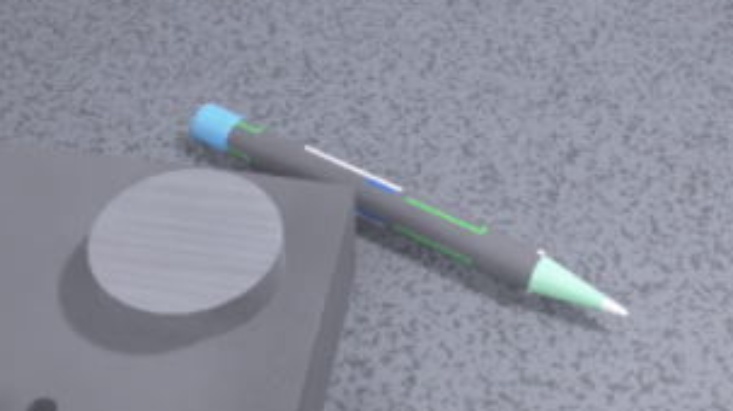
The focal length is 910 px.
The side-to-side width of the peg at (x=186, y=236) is 4.1 cm.
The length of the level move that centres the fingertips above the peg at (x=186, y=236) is 9.2 cm.
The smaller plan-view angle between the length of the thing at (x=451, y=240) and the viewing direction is 58 deg.
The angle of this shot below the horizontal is 46 deg.
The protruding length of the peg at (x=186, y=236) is 1.0 cm.
